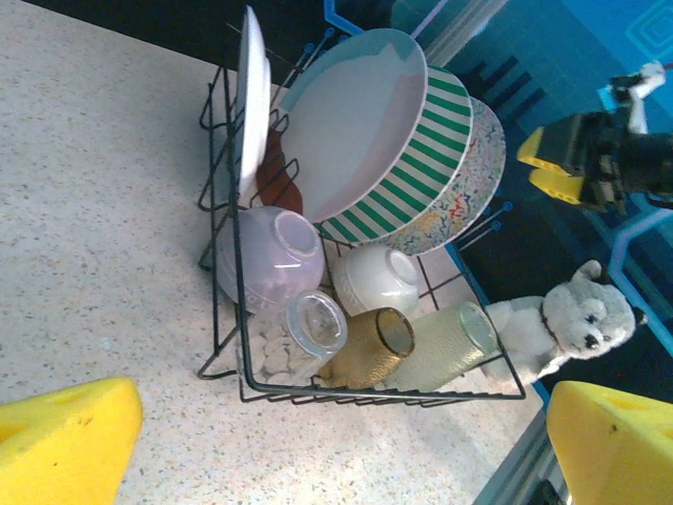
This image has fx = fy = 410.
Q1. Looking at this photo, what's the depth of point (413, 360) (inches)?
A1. The camera is 16.6 in from point (413, 360).

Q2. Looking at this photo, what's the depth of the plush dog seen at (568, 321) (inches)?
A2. The camera is 22.1 in from the plush dog seen at (568, 321).

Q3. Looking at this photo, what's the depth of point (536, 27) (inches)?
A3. The camera is 29.3 in from point (536, 27).

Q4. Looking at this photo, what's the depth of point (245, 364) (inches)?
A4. The camera is 9.5 in from point (245, 364).

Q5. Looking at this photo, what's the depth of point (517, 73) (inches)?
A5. The camera is 30.3 in from point (517, 73).

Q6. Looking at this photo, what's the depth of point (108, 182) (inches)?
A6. The camera is 15.4 in from point (108, 182).

